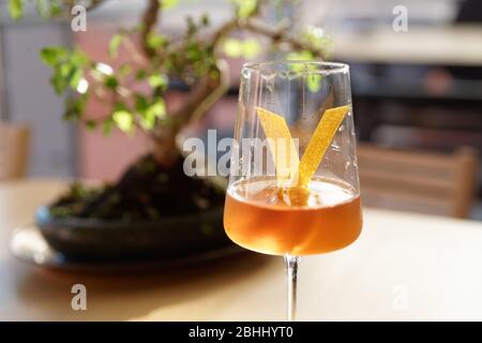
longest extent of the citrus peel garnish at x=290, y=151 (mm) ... 65
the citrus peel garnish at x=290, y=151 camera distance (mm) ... 613
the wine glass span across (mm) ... 82
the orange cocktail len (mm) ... 89
